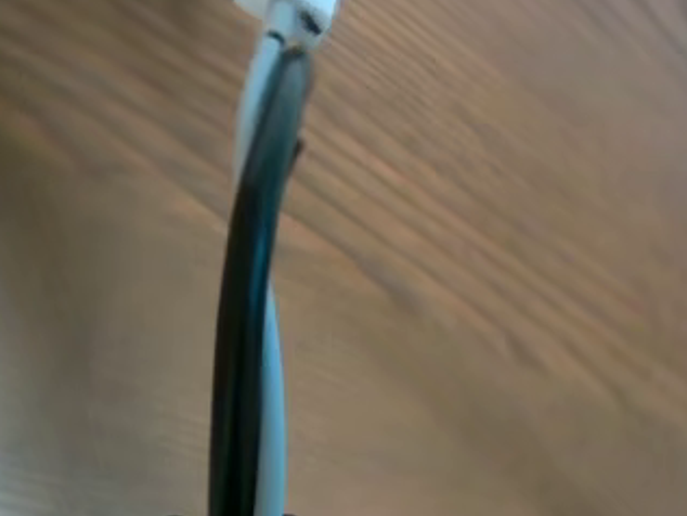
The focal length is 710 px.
[request] I want the one farther from the camera, pixel 230,187 or pixel 603,163.
[reply] pixel 603,163
[request] What depth does the camera see pixel 586,243 at (mm)?
[reply] 421
[request] What's the range from the camera to pixel 389,35 (mm)?
[reply] 345
[request] Find the depth of pixel 449,345. Answer in mm.
[reply] 369
[request] What's the camera depth reading for pixel 566,423 (mm)?
[reply] 416
[request] Let me know the depth of pixel 607,334. Answer in mm.
[reply] 432
